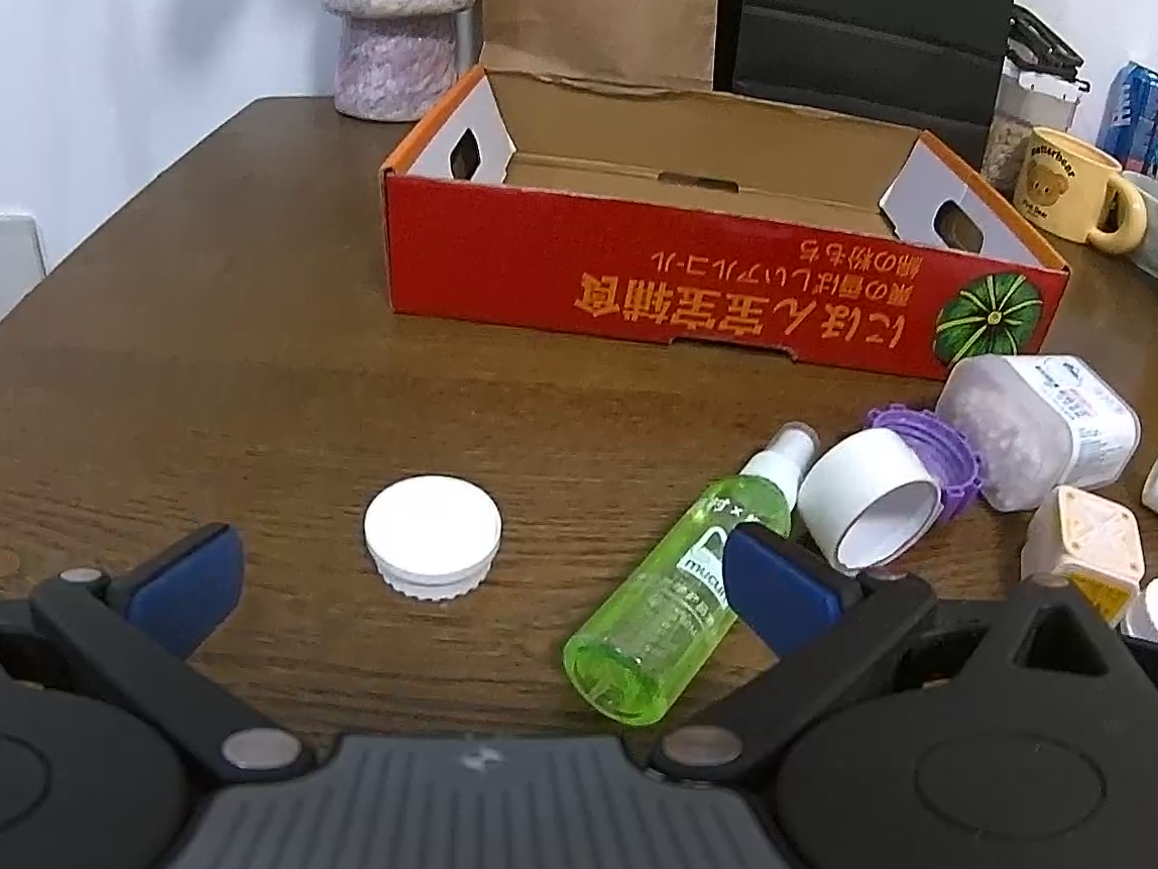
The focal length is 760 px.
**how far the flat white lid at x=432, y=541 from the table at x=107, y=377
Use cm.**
About 18.1 centimeters, straight-line.

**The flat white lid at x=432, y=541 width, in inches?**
1.6 inches wide.

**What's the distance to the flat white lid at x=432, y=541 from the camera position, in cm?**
The depth is 21.7 centimeters.

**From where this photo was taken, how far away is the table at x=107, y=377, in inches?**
I'd say 12.0 inches.

